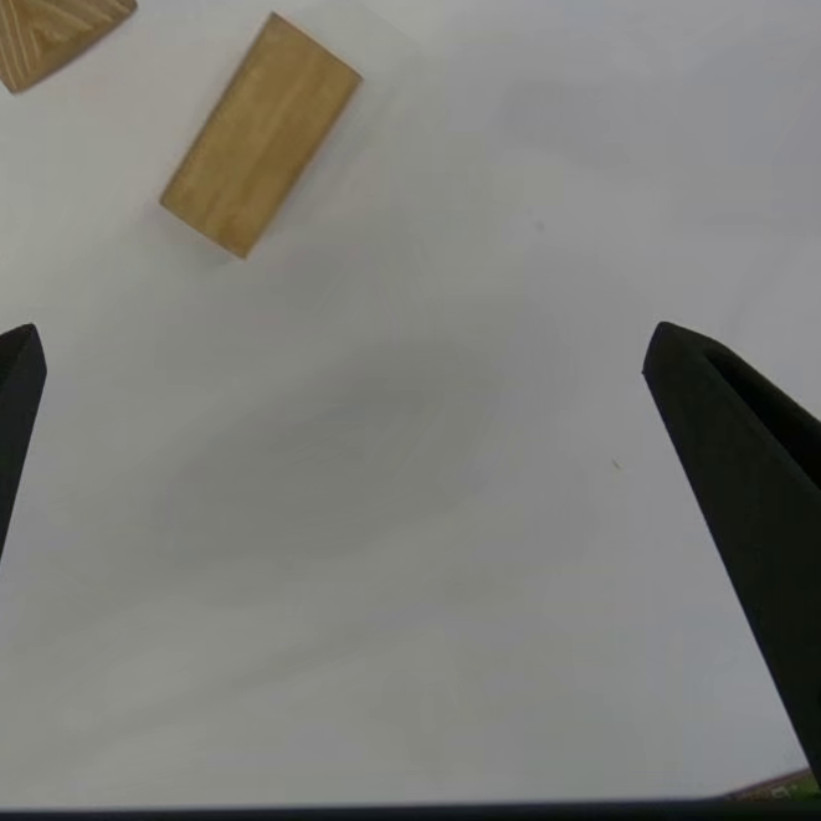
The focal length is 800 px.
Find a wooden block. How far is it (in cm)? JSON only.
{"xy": [293, 83], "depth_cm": 21.2}
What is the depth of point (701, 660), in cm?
30.6
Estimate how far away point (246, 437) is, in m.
0.28
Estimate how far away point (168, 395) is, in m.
0.28
